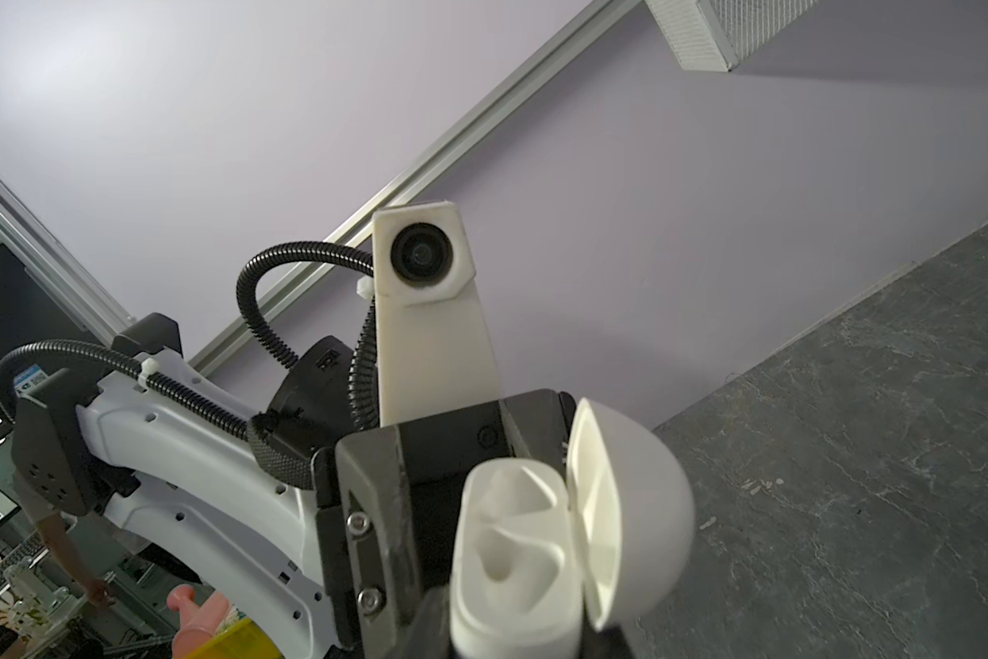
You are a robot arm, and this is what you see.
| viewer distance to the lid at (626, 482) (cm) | 8 |
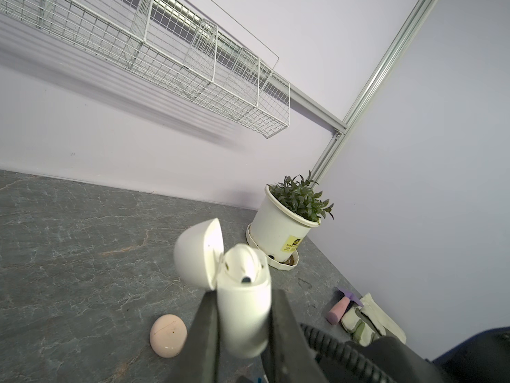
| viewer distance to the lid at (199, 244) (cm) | 9 |
